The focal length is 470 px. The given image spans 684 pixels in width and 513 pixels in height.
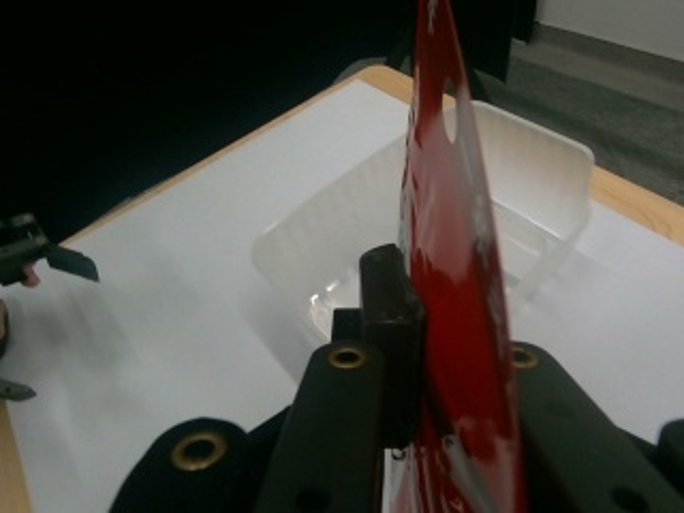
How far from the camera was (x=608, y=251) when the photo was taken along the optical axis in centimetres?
37.3

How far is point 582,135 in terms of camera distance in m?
1.387

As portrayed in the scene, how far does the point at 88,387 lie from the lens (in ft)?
1.287

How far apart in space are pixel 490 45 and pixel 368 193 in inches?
47.04

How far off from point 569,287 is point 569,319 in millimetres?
30

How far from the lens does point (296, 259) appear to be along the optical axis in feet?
1.198

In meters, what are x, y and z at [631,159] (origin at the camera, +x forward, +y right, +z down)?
(1.290, 0.832, -0.280)

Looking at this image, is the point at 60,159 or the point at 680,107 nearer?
the point at 60,159

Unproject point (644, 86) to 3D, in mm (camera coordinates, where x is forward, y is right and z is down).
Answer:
(1466, 990, -557)

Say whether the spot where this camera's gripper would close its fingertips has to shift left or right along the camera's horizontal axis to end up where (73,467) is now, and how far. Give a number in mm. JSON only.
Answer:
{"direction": "left", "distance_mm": 212}

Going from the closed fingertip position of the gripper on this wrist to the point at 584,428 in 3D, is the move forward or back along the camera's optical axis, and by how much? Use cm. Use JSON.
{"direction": "back", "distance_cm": 5.4}

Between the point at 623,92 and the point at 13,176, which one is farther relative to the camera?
the point at 623,92

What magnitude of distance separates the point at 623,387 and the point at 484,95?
129.7 centimetres

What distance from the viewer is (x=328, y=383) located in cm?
6.7

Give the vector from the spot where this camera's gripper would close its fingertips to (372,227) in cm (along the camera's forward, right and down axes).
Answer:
(29.1, 1.3, -3.1)

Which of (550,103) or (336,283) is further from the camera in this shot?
(550,103)

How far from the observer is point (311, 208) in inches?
13.71

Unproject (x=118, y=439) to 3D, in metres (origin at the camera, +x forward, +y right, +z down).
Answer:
(0.358, -0.169, 0.139)

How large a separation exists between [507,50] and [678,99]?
0.583 metres

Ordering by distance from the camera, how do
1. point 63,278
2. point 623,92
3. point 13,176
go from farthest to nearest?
1. point 623,92
2. point 13,176
3. point 63,278

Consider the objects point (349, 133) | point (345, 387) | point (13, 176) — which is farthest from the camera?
point (13, 176)

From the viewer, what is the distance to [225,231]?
1.568ft

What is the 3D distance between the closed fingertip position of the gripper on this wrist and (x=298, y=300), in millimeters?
279

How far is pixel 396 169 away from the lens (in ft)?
1.266

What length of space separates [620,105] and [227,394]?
1.567 meters

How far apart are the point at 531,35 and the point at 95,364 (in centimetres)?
180.4

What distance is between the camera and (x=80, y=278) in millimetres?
475
